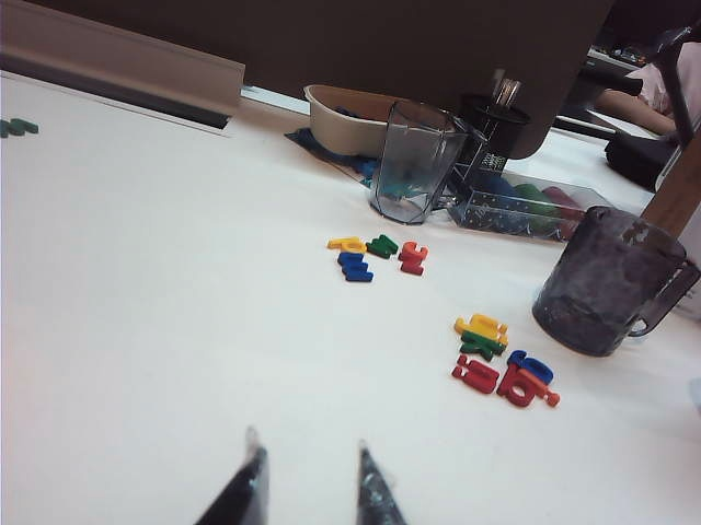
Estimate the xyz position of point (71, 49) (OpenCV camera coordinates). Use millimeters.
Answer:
(-348, -258, 609)

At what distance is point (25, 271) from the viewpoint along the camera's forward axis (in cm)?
30.6

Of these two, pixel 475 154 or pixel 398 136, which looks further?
pixel 475 154

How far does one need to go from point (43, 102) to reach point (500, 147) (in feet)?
1.665

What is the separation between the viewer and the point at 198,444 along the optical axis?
24.4 cm

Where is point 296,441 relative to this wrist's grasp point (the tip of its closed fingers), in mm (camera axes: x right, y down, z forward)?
(-23, 57, 165)

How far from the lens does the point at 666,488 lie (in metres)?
0.306

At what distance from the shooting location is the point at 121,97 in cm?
56.6

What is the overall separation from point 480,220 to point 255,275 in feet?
0.893

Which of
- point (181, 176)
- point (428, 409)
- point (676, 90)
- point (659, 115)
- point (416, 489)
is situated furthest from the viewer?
point (659, 115)

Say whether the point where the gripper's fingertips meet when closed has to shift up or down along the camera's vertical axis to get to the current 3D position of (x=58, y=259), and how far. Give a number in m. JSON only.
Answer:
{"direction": "up", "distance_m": 0.038}

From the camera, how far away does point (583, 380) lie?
1.223 feet

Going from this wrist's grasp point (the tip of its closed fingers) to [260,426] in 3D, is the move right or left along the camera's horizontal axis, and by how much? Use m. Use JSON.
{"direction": "left", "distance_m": 0.042}

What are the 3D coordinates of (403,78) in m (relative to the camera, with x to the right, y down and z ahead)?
(0.061, -0.239, 0.653)

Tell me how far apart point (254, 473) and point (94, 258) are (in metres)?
0.294

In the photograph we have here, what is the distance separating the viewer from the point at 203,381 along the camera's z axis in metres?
0.276

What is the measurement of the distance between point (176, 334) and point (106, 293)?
54 millimetres

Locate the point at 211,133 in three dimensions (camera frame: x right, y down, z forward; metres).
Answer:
(-0.160, -0.141, 0.552)

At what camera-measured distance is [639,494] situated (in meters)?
0.295

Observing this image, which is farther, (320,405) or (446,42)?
(446,42)

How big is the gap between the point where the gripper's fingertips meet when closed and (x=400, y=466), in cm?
18.8

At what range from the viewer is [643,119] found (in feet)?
4.633

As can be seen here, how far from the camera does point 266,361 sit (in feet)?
0.985

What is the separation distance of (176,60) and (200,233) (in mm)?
333

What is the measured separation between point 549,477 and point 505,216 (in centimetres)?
30.9

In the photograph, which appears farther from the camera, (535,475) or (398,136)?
(398,136)

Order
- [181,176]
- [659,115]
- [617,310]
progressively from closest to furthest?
[617,310] → [181,176] → [659,115]
